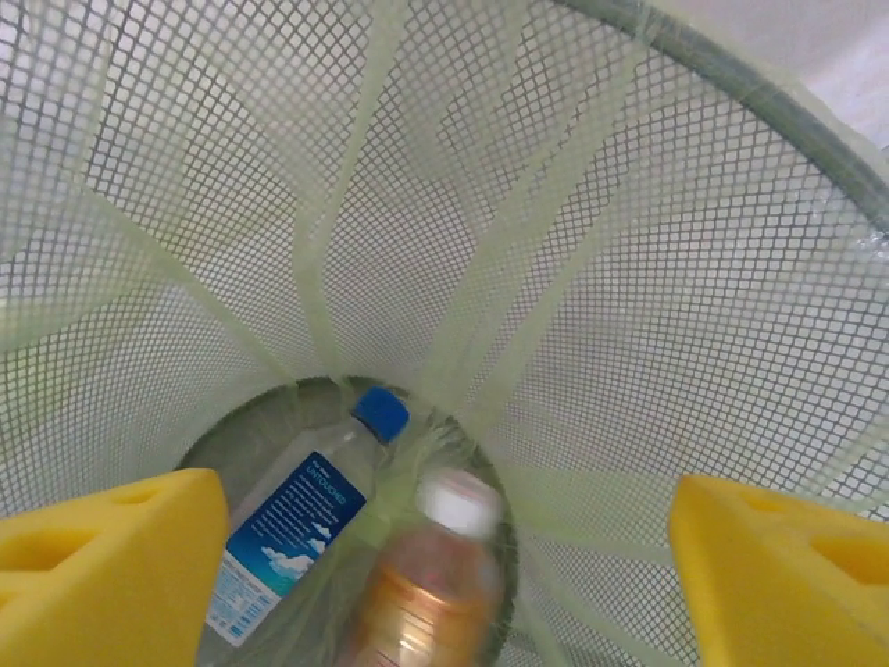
Would at least one of these be false in the camera view: 'the bottle @ <303, 500> is left of the gripper', 'the gripper is right of the bottle @ <303, 500>'?
=> no
Loading items starting from the right side of the image, is the bottle @ <303, 500> loaded before or after the white cap @ <459, 500>?
=> after
